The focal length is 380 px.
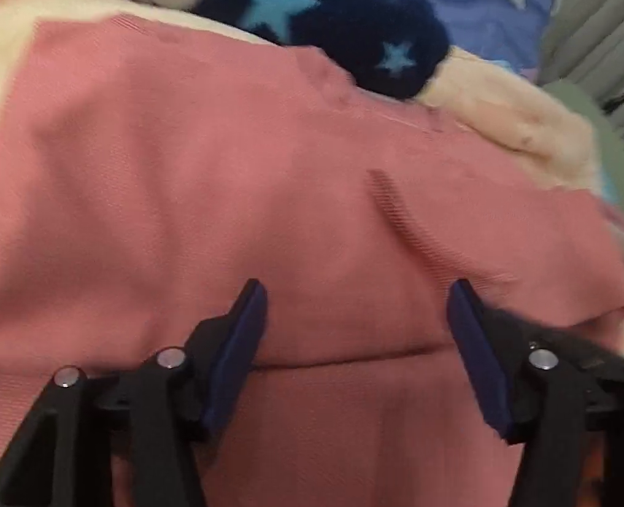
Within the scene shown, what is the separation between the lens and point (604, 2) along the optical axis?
846mm

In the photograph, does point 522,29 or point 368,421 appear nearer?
point 368,421

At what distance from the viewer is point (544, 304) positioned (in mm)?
166

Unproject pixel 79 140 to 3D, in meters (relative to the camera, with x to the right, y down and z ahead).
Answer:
(-0.079, -0.033, 0.103)

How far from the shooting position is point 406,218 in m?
0.154

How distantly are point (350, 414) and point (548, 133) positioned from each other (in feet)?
1.976

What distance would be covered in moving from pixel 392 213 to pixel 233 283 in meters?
0.077

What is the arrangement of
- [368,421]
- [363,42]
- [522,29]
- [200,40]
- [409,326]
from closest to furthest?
[368,421] → [409,326] → [200,40] → [363,42] → [522,29]

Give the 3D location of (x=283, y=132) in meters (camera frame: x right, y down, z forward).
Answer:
(-0.013, -0.051, 0.153)

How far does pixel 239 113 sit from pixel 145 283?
0.082m

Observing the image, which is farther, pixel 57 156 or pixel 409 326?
pixel 409 326

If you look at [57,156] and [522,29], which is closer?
[57,156]

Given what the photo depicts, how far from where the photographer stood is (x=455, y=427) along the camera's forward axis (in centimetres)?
13.0

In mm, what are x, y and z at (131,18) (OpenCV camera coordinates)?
(-98, -113, 146)

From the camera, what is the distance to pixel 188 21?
174 millimetres

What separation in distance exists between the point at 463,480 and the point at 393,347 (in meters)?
0.065

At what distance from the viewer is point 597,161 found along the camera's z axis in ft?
1.954

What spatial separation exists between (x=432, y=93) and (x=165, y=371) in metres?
0.411

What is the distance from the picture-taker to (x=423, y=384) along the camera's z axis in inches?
5.30

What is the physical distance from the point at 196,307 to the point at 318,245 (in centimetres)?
5.0

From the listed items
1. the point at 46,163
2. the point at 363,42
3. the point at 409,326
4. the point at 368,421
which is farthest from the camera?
the point at 363,42

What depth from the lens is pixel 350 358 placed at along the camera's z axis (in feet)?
0.427

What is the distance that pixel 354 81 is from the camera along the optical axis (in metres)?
0.233
